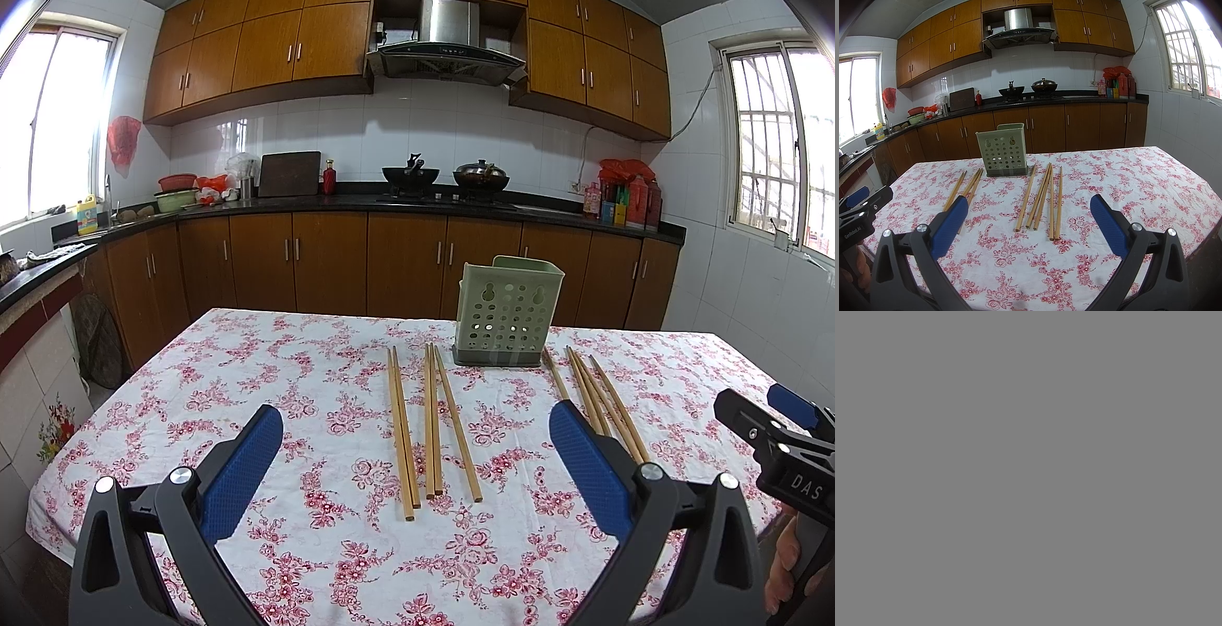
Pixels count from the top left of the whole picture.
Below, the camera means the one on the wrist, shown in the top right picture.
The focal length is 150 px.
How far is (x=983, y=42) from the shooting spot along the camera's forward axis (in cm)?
129.4

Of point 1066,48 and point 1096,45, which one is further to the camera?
point 1066,48

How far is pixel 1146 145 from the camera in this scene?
1.52 m

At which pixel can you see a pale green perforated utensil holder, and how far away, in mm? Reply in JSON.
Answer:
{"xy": [1004, 150], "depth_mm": 405}

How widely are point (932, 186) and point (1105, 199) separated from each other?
512 millimetres

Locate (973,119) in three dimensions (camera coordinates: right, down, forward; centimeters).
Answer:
(-62.7, -40.4, 150.5)

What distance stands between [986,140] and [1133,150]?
582mm

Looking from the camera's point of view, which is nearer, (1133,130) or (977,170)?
(977,170)

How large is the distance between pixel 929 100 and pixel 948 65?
743 millimetres

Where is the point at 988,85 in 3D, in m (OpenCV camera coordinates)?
(-0.591, -1.002, 1.869)

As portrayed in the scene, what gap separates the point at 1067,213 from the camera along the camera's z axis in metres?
0.28

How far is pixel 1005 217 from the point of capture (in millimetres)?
285

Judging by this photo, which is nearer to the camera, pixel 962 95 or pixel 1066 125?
pixel 1066 125

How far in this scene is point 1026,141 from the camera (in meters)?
1.61

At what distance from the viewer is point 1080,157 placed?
0.51 m

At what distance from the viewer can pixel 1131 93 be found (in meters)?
1.51

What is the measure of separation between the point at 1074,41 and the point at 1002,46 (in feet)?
3.10

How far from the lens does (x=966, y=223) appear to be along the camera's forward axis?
0.27 meters
